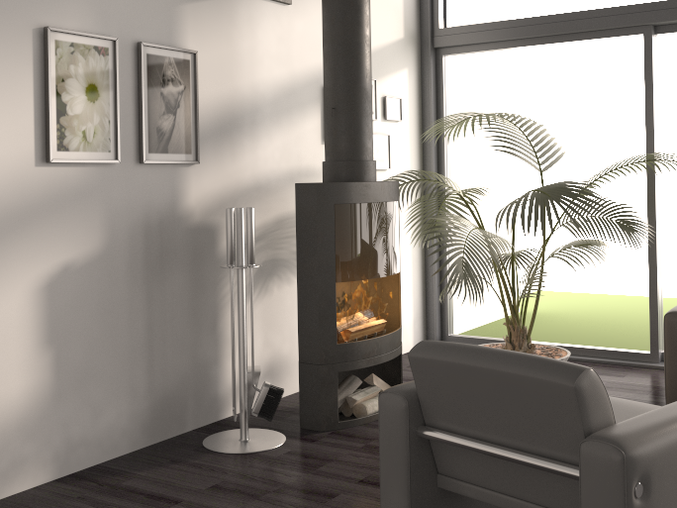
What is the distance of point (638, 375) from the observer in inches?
218

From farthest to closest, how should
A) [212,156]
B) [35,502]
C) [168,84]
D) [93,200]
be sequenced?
[212,156] > [168,84] > [93,200] > [35,502]

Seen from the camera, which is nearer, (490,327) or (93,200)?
(93,200)

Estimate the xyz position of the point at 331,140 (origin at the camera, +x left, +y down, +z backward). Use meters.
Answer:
(0.04, -0.60, -4.61)

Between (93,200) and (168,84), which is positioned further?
(168,84)

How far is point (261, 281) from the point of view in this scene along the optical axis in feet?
16.3

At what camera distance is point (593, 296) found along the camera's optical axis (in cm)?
910

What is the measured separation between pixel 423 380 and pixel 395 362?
2209 millimetres

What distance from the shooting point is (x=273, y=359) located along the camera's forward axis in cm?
508

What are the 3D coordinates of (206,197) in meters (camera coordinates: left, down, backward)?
(0.69, -0.29, -4.55)

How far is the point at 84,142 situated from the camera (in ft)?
12.6

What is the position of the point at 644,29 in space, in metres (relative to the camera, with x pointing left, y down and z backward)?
(-2.00, -1.46, -5.62)

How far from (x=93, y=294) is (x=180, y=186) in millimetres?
742

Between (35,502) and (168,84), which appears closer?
(35,502)

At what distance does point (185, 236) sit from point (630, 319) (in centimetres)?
465

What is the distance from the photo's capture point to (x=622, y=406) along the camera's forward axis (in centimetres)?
320

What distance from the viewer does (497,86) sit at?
766 centimetres

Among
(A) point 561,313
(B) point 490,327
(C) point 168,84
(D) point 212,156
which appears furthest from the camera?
(A) point 561,313

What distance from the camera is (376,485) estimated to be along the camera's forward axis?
3.68 meters

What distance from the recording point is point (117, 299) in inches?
160

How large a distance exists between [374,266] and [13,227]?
182 cm

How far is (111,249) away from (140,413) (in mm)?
803

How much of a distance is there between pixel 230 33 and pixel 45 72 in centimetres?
126
